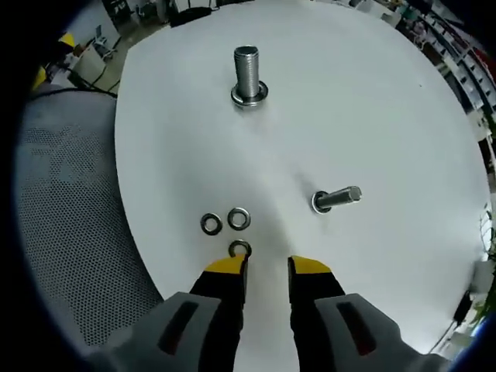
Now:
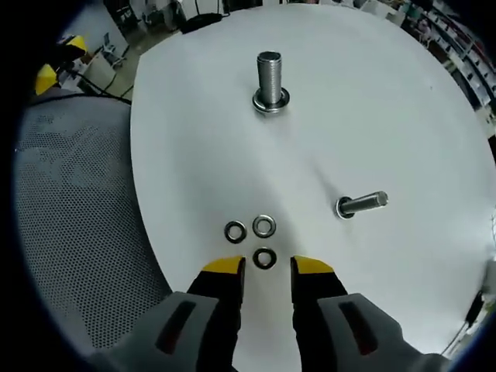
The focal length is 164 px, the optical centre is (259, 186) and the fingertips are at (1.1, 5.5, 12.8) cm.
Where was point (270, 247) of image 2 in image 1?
[245, 240]
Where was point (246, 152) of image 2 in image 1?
[223, 145]
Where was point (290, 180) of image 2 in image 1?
[266, 173]
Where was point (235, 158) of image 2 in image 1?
[212, 151]
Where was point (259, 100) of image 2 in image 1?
[237, 94]
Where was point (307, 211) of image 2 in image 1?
[282, 205]
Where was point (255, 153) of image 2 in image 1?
[232, 146]
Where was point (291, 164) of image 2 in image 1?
[267, 158]
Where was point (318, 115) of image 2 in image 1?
[298, 110]
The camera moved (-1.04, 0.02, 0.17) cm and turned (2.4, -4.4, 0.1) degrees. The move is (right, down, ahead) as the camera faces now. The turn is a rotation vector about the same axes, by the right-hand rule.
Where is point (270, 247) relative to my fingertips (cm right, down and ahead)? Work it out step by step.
Match in image 1: (245, 240)
Lens distortion: too large to triangulate
Depth ≈ 13.2 cm
Right of the camera ≈ 1.0 cm
Down from the camera ≈ 5.2 cm
From the fingertips = (right, down, depth) − fingertips = (1.0, 5.2, 13.2) − (1.1, 5.5, 12.8) = (-0.1, -0.3, 0.4) cm
Between the fingers? yes
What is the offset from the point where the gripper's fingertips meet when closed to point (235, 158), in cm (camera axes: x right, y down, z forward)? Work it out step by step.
Match in image 1: (212, 151)
Lens distortion: small
Without the rotation = (212, 151) rotated by (-2.4, 4.4, -0.1) degrees = (226, 159)
Parallax in x = 226 − 235 = -9 px, too small to triangulate
Depth ≈ 15.2 cm
Right of the camera = (x − centre x) × depth / focal length = (235 − 259) × 15.2 / 164 = -2.2 cm
Down from the camera = (y − centre y) × depth / focal length = (158 − 186) × 15.2 / 164 = -2.6 cm
From the fingertips = (right, down, depth) − fingertips = (-2.2, -2.6, 15.2) − (1.1, 5.5, 12.8) = (-3.3, -8.1, 2.4) cm
Between the fingers? no
